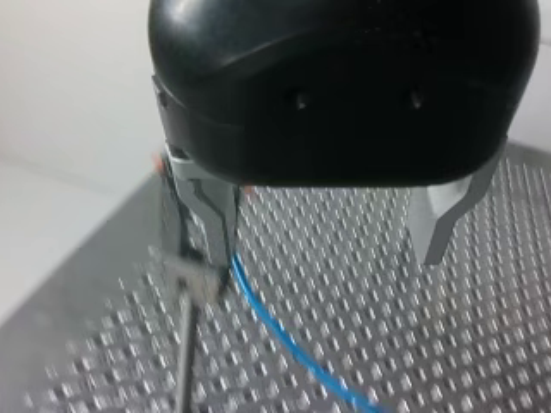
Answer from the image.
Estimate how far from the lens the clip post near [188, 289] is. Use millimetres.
Depth: 229 mm.
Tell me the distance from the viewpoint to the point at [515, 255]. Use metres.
Approximately 0.475 m.
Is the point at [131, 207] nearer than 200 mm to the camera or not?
No
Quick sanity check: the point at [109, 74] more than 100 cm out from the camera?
Yes
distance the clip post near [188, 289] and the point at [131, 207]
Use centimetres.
Around 23.8 cm.
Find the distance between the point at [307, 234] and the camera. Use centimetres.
Its depth is about 45.3 cm.
